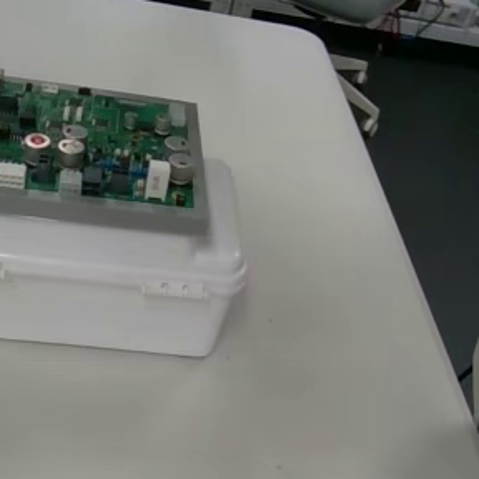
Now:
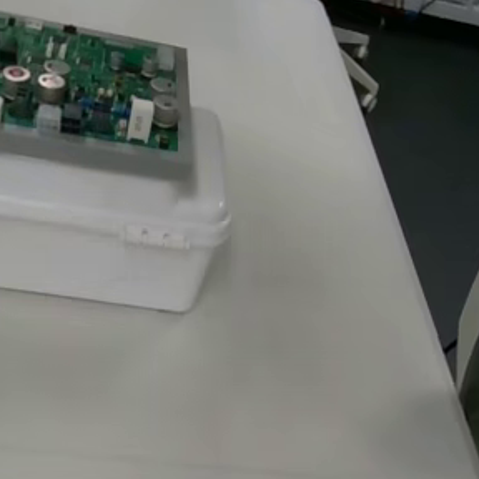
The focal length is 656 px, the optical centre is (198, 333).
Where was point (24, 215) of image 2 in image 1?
[48, 274]
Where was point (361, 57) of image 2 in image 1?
[361, 82]
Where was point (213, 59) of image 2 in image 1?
[219, 101]
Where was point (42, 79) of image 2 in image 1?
[62, 144]
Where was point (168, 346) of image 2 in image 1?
[190, 391]
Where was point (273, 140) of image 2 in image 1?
[281, 180]
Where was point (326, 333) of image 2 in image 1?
[343, 371]
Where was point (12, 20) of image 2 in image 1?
[29, 86]
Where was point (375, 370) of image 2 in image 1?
[392, 405]
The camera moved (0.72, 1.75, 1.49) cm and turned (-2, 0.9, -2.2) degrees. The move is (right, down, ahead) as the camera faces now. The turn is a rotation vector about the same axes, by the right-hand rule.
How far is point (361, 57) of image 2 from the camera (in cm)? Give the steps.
Same point in image 1: (361, 82)
Lens distortion: small
Without the rotation = (361, 82) rotated by (2, -0.9, 2.2) degrees = (362, 63)
Shift in y = 63 − 57 = 6 px, too small to triangulate
Estimated depth ≈ 256.6 cm
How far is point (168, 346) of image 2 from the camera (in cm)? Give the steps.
Same point in image 1: (190, 391)
Lens distortion: small
Without the rotation = (190, 391) rotated by (2, -0.9, 2.2) degrees = (178, 367)
Shift in y = 367 − 346 = 21 px
Pixels from centre = 367 − 333 = 34 px
Depth = (focal length × move down − pixels from centre × move ahead) ÷ shift = (656 × 1.75 − 34 × 1.49) ÷ 21 = (1148 − 50.66) ÷ 21 = 1097.34 ÷ 21 = 52.3 cm
